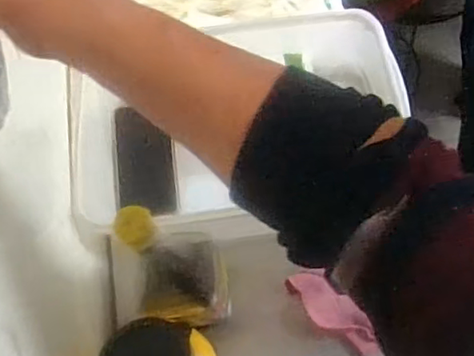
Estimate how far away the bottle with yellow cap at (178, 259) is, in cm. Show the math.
Edges: (145, 207), (145, 315)
True size: about 11.1 cm
Size in pixels = 315 - 207 = 108 px
Focal length: about 580 px
Depth = focal length * true size / size in pixels = 580 * 11.1 / 108 = 59.6 cm
